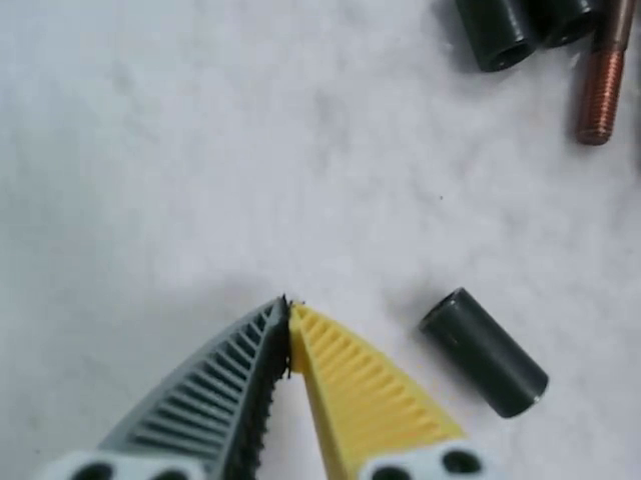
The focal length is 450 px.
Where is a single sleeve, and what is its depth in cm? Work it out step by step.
Position in the image: (483, 352)
Edges: (465, 373), (507, 333)
Apparent size = √((507 - 465)² + (373 - 333)²) = 58 px
True size ≈ 1.6 cm
Depth = focal length · true size / apparent size = 450 · 1.6 / 58 = 12.4 cm
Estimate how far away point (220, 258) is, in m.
0.15
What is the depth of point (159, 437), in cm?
8.0
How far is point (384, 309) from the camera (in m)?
0.14
